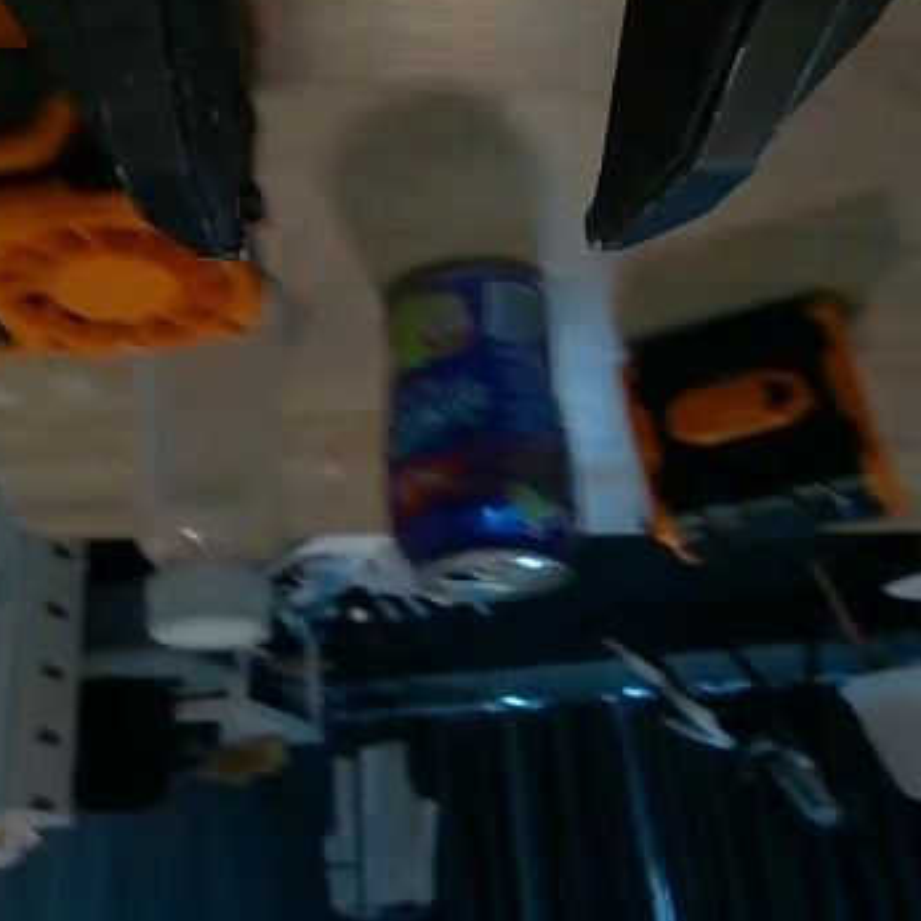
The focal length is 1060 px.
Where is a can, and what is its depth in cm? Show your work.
Position in the image: (475, 440)
Opposite edges: (387, 438), (560, 423)
Span in the image = √((560 − 387)² + (438 − 423)²) = 174 px
Actual span ≈ 4.6 cm
Distance from the camera = focal length × actual span ÷ span in the image = 1060 × 4.6 ÷ 174 = 28.0 cm
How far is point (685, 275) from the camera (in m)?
0.322
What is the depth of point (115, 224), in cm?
16.1
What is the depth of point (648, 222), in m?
0.098
